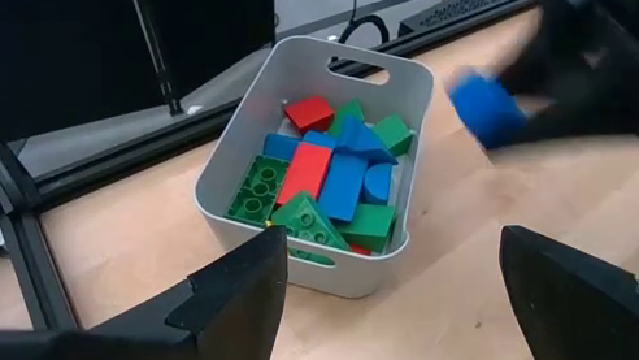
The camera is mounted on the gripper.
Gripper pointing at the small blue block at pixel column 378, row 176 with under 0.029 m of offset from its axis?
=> no
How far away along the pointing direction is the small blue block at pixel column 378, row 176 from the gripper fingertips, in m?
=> ~0.233 m
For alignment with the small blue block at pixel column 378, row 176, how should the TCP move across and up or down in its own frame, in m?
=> right 0.009 m / down 0.062 m
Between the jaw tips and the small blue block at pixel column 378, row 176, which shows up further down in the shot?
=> the jaw tips
